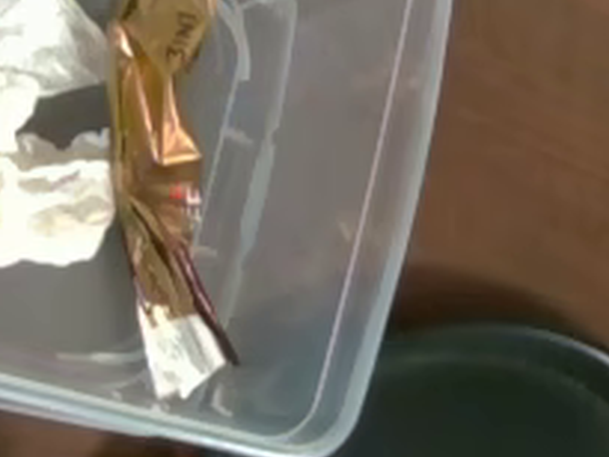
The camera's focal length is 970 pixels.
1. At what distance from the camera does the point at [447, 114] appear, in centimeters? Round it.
approx. 44 centimeters
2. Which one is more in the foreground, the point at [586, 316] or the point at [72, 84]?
the point at [72, 84]
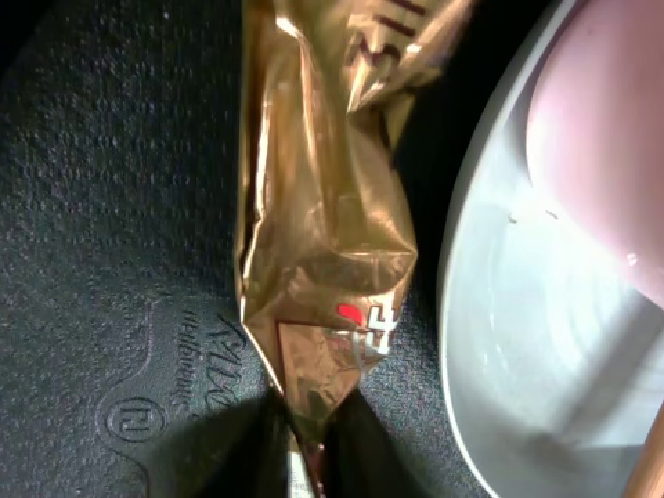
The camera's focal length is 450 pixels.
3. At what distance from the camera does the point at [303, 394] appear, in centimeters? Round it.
approx. 8 centimeters
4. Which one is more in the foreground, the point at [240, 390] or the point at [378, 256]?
the point at [378, 256]
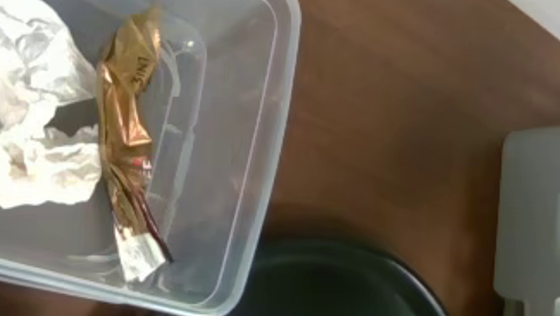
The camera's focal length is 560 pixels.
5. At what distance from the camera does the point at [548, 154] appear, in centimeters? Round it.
approx. 56 centimeters
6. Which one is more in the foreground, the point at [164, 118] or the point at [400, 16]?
the point at [164, 118]
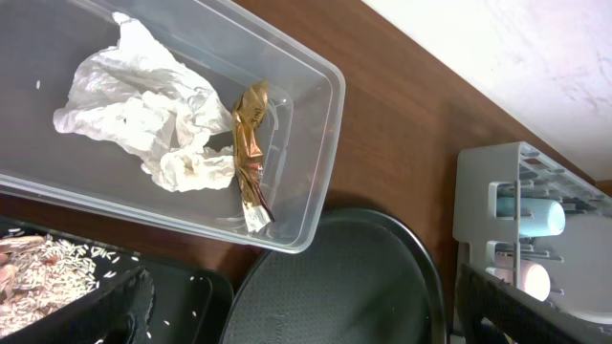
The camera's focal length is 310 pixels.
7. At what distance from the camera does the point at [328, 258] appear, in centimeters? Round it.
approx. 40 centimeters
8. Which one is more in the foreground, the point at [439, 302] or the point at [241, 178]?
the point at [241, 178]
